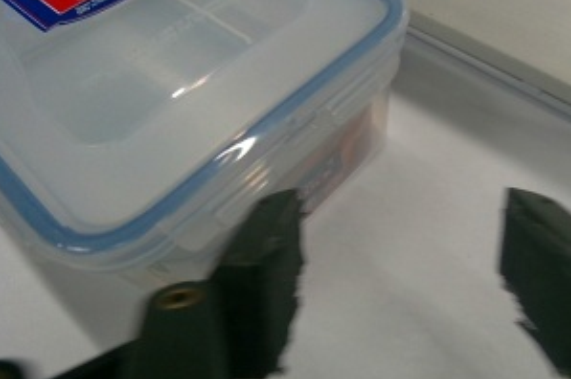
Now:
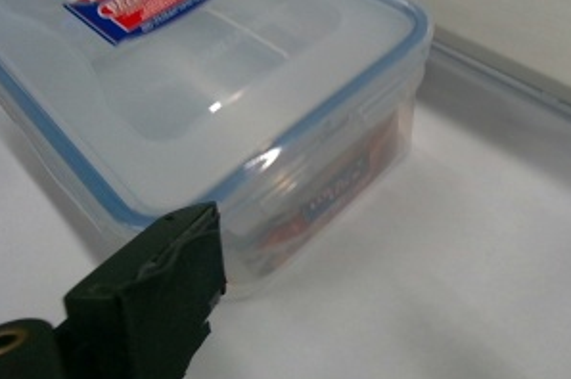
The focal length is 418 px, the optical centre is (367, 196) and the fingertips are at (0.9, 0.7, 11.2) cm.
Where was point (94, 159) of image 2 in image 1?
[20, 168]
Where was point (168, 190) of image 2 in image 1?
[109, 203]
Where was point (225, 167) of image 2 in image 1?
[175, 174]
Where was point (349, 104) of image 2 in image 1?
[317, 99]
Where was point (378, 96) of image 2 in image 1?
[349, 90]
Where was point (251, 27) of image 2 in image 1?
[210, 9]
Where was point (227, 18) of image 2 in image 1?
out of view
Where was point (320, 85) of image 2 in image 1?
[286, 76]
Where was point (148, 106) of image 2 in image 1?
[87, 102]
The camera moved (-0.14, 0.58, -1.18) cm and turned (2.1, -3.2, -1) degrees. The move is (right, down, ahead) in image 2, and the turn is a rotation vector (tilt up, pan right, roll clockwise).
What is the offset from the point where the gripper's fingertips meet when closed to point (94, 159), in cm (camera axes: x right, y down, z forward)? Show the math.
Same point in image 1: (20, 168)
Lens distortion: small
With the camera's turn undone = (20, 168) rotated by (-2.1, 3.2, 1) degrees = (59, 179)
Disparity in x = 59 - 94 = -35 px
Pixels from centre = 59 - 367 = -308 px
Depth = (focal length * move right - pixels from centre * move ahead) / disparity = (418 * (-0.14) - (-308) * (-1.18)) / (-35) = (-58.52 - 363.44) / (-35) = -421.96 / (-35) = 12.1 cm
Right of the camera = (x - centre x) * depth / focal length = (94 - 367) * 12.1 / 418 = -7.9 cm
Down from the camera = (y - centre y) * depth / focal length = (159 - 196) * 12.1 / 418 = -1.1 cm
From the fingertips = (right, down, depth) - fingertips = (-7.9, -1.1, 12.1) - (0.9, 0.7, 11.2) = (-8.8, -1.8, 0.9) cm
If I closed now, would that point be between the fingertips? no
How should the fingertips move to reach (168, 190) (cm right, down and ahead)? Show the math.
Same point in image 1: (109, 203)
Lens distortion: small
With the camera's turn undone = (109, 203) rotated by (-2.1, 3.2, 1) degrees = (140, 214)
Disparity in x = 140 - 168 = -28 px
Pixels from centre = 140 - 367 = -227 px
Depth = (focal length * move right - pixels from centre * move ahead) / disparity = (418 * (-0.14) - (-227) * (-1.18)) / (-28) = (-58.52 - 267.86) / (-28) = -326.38 / (-28) = 11.7 cm
Right of the camera = (x - centre x) * depth / focal length = (168 - 367) * 11.7 / 418 = -5.6 cm
Down from the camera = (y - centre y) * depth / focal length = (190 - 196) * 11.7 / 418 = -0.2 cm
From the fingertips = (right, down, depth) - fingertips = (-5.6, -0.2, 11.7) - (0.9, 0.7, 11.2) = (-6.5, -0.9, 0.5) cm
If I closed now, would that point be between the fingertips? no
